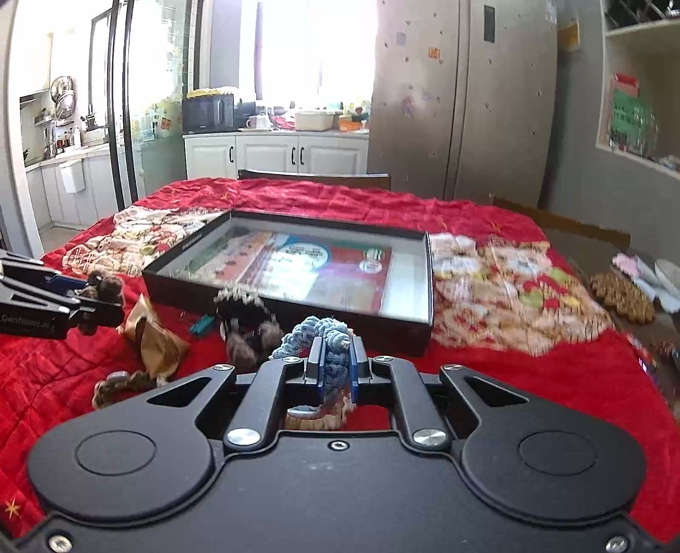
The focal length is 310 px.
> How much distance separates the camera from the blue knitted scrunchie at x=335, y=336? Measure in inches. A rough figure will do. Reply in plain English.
The camera sees the blue knitted scrunchie at x=335, y=336 at a depth of 5 inches.
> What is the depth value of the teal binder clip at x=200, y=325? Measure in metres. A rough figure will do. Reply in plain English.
From where the picture was taken, the teal binder clip at x=200, y=325 is about 0.29 metres away.
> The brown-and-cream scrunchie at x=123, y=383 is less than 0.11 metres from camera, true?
Nope
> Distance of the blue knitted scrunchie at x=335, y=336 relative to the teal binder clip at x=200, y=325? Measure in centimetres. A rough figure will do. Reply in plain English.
The blue knitted scrunchie at x=335, y=336 lies at a distance from the teal binder clip at x=200, y=325 of about 21 centimetres.
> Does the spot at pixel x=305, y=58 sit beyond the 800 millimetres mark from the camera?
Yep
